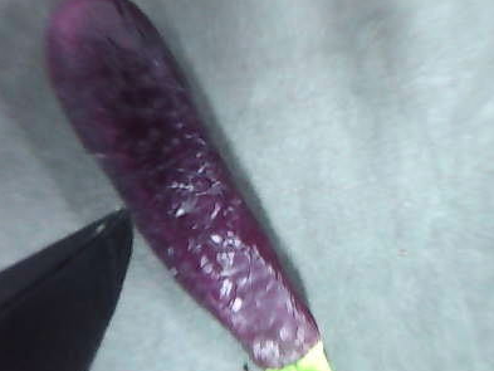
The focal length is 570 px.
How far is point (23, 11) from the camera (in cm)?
21.4
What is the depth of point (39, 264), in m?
0.102
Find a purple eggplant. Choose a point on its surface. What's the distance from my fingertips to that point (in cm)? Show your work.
Where the fingertips would meet: pixel (325, 224), depth ≈ 13.3 cm
Purple eggplant: pixel (122, 88), depth ≈ 19.0 cm
Ahead = object depth - fingertip depth = 19.0 - 13.3 = 5.7 cm
Right of the fingertips ≈ -6.7 cm
Down from the fingertips ≈ -3.4 cm
Distance = √(ahead² + right² + down²) = √(5.7² + (-6.7)² + (-3.4)²) = 9.4 cm
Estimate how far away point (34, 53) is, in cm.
21.4
